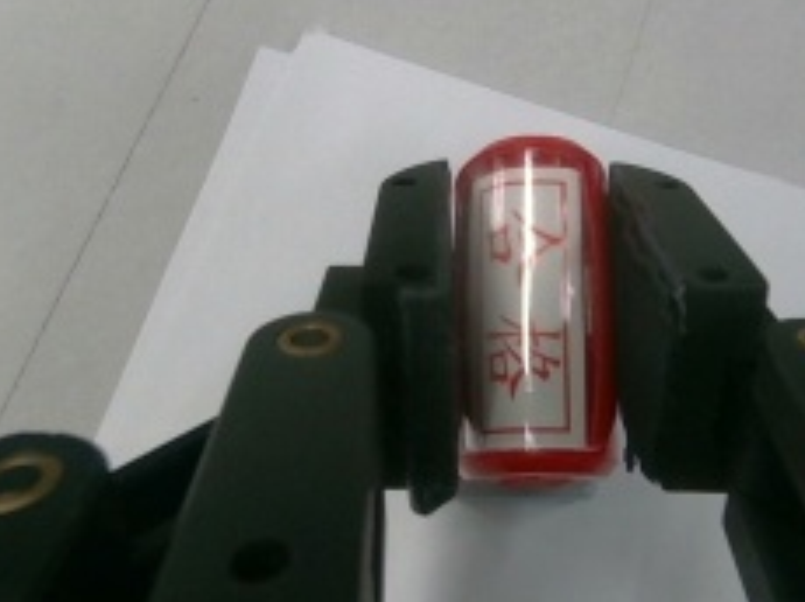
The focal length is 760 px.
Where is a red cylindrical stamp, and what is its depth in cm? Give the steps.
Pixel: (533, 232)
Edge pixels: (531, 137), (538, 477)
Size in pixels = √((538 − 531)² + (477 − 137)²) = 340 px
Actual size ≈ 4.7 cm
Distance = focal length × actual size / size in pixels = 760 × 4.7 / 340 = 10.5 cm
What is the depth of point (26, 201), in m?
0.15
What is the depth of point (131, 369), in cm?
14.2
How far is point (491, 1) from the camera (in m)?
0.16
